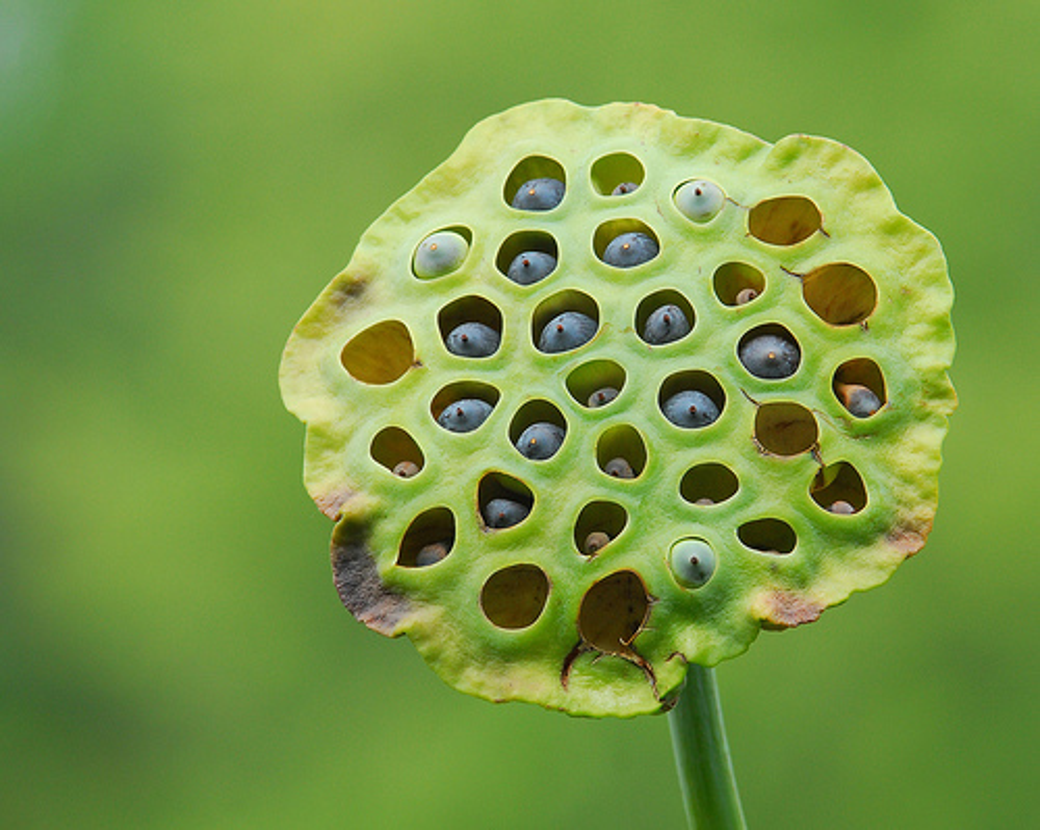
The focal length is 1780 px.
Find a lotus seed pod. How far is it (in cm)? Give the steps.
Location: (693, 487)
Opposite edges: (338, 525), (943, 275)
Size in pixels = sqrt((943 - 338)^2 + (525 - 275)^2) = 655 px
Physical size: about 9.9 cm
Depth = focal length * physical size / size in pixels = 1780 * 9.9 / 655 = 26.9 cm
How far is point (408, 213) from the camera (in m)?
0.29
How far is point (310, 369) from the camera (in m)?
0.28
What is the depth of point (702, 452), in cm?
26.3
